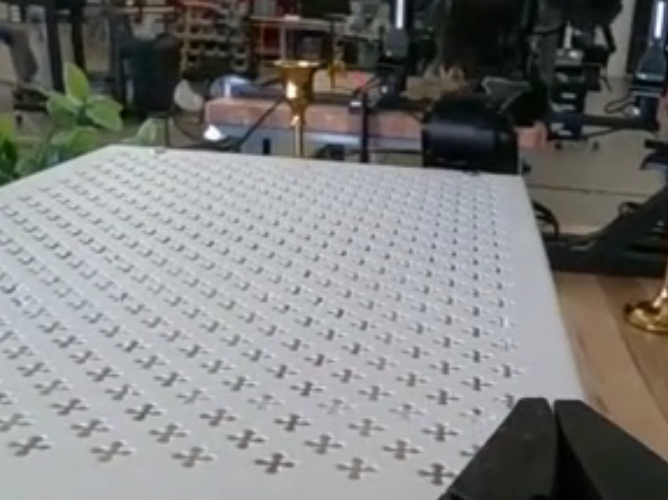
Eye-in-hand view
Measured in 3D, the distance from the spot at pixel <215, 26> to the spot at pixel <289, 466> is 143.8 in.
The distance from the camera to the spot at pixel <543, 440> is 3.4 in.
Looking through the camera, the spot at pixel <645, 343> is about 21.5 in away.
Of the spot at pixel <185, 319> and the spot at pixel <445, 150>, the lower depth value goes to the spot at pixel <185, 319>.
